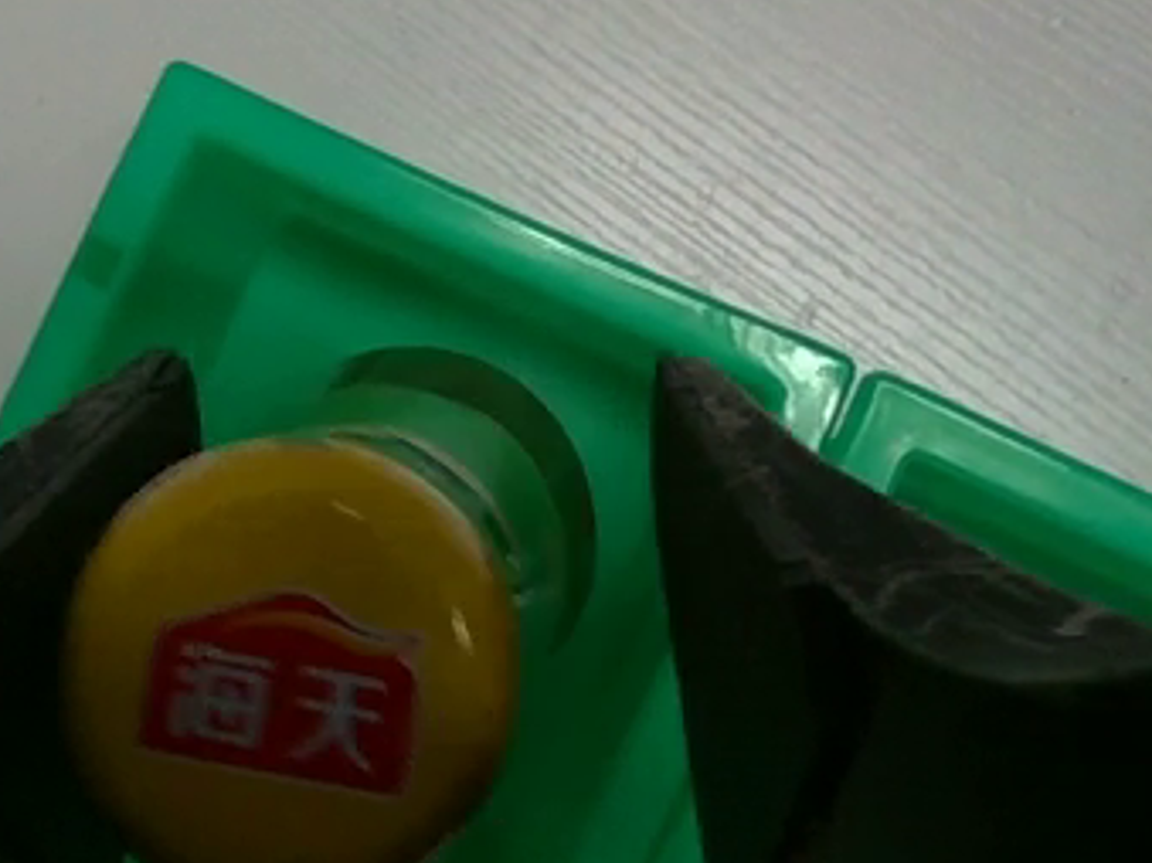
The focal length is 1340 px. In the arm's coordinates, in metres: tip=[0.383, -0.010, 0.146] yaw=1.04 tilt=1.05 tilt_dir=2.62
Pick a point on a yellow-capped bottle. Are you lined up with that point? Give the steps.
Yellow-capped bottle: pixel (307, 620)
Spot straight below the gripper: (448, 419)
Error right in the image: about -0.006 m
Error up in the image: about -0.020 m
Image right, in the arm's axes = (cos(yaw), sin(yaw)) = (cos(1.04), sin(1.04)) = (0.506, 0.862)
Image up, in the arm's axes = (-sin(yaw), cos(yaw)) = (-0.862, 0.506)
Move = error right * image right + error up * image up = -0.006 * (0.506, 0.862) + (-0.020) * (-0.862, 0.506) = (0.014, -0.015) m
Target = tip + move = (0.383, -0.010) + (0.014, -0.015) = (0.397, -0.025) m
Length of the move = sqrt(0.014^2 + (-0.015)^2) = 0.021 m
Lined up (within 0.02 m)? 0.021 >= 0.02, so no
